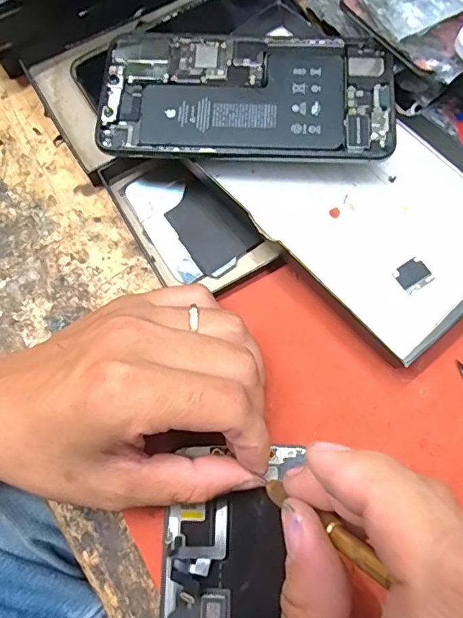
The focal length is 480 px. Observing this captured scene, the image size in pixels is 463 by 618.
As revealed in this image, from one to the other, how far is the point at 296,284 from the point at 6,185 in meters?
0.185

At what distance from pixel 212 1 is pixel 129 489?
0.981ft

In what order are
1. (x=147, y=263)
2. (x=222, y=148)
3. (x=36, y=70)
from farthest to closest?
(x=36, y=70)
(x=147, y=263)
(x=222, y=148)

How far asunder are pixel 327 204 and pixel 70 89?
17.6cm

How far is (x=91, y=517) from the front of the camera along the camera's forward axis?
0.239 meters

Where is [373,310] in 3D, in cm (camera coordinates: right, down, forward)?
(7.3, 0.1, 24.5)

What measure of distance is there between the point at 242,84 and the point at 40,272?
154 mm

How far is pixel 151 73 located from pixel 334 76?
0.325ft

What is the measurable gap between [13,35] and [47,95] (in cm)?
3.5

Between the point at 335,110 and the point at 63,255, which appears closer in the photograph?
the point at 335,110

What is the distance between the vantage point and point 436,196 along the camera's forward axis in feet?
0.863

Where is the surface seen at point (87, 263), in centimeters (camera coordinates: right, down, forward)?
(-8.3, -2.6, 27.5)

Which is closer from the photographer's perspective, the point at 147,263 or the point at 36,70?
the point at 147,263

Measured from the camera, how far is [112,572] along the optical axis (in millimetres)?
232

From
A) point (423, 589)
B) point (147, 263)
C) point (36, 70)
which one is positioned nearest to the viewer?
point (423, 589)

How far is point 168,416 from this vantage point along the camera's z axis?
0.180m

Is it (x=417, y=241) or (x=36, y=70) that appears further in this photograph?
(x=36, y=70)

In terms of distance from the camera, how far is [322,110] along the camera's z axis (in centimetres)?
25.1

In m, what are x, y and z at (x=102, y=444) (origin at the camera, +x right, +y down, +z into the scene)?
(-0.049, 0.052, 0.184)

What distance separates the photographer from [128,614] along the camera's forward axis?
227 millimetres

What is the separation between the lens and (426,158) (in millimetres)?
267

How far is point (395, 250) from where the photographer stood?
10.10 inches

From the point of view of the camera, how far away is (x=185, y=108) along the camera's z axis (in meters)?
0.254
